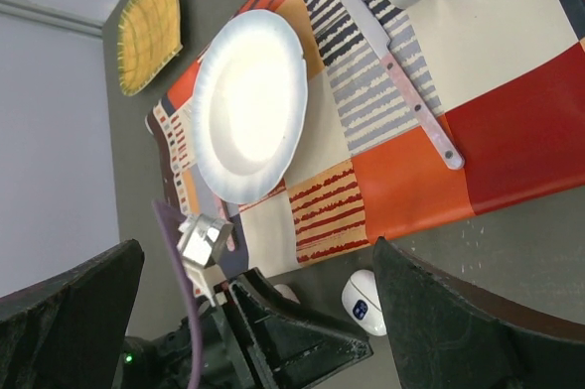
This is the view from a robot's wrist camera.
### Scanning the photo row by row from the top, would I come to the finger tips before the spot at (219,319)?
Yes.

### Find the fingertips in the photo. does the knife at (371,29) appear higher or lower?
The knife at (371,29) is higher in the photo.

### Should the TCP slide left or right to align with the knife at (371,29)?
The answer is right.

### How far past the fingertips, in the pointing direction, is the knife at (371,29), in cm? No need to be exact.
It's 25 centimetres.

